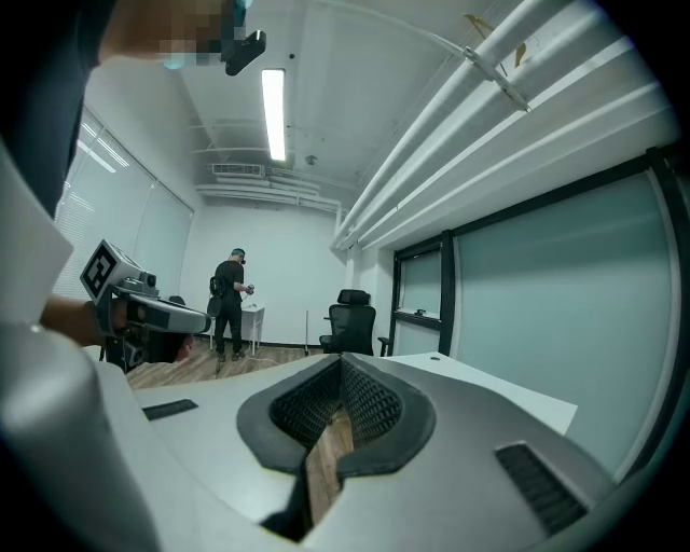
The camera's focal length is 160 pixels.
the spot at (192, 287) observed depth: 2.3 metres.
the spot at (298, 335) depth estimate: 2.8 metres.
viewer distance to the spot at (419, 360): 0.9 metres.
lens-to-spot at (392, 247) distance: 2.2 metres.
